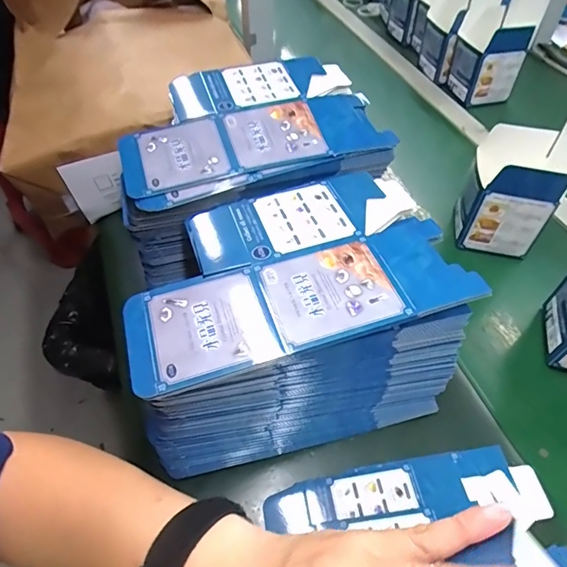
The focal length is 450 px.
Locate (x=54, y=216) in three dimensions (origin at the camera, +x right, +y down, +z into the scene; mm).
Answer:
(-285, -84, 563)

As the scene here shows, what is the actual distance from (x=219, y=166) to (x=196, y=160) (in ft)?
0.08

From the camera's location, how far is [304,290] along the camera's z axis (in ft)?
1.03

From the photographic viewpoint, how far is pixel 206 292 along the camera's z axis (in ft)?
1.04

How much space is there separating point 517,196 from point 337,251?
0.852 feet

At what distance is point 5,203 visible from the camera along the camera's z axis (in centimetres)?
143.4

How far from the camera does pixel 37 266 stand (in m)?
1.37

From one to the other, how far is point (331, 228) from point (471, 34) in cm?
57.0

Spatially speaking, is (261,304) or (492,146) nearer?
(261,304)

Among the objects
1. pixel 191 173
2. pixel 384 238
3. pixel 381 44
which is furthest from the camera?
pixel 381 44

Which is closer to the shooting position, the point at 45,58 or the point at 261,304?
the point at 261,304

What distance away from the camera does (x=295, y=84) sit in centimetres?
45.4

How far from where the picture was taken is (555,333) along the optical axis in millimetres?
451

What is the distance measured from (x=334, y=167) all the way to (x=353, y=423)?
8.99 inches

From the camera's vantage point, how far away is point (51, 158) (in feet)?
1.65

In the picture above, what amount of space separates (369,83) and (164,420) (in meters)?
0.98

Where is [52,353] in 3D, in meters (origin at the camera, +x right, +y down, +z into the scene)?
(-0.353, 0.106, 0.690)

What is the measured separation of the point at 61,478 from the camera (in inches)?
10.56

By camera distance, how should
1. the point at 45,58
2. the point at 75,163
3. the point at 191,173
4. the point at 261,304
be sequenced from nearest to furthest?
1. the point at 261,304
2. the point at 191,173
3. the point at 75,163
4. the point at 45,58

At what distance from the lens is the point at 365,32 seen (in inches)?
34.86

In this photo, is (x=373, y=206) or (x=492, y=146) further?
(x=492, y=146)

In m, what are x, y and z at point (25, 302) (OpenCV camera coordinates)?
(-0.767, 0.057, 1.345)

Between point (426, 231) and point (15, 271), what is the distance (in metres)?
1.36
